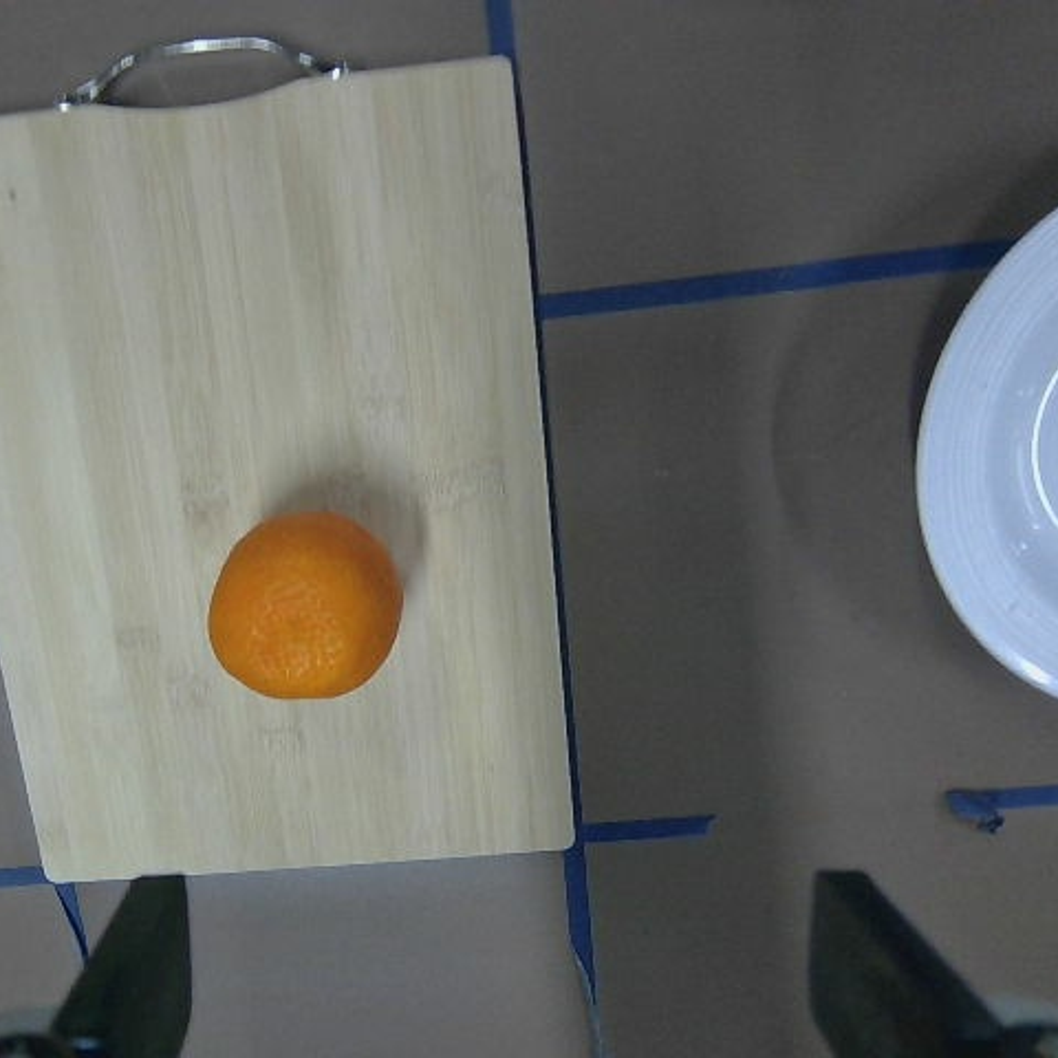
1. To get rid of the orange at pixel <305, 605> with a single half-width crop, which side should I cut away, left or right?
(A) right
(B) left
(B)
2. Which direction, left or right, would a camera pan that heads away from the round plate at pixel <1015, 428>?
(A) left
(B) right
(A)
